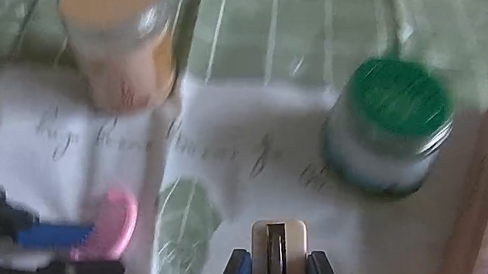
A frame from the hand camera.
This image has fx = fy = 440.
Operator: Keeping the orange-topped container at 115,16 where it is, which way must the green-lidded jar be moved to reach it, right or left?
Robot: left
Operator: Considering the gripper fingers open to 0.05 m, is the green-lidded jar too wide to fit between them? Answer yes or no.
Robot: yes
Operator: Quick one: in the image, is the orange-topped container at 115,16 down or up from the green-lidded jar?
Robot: up
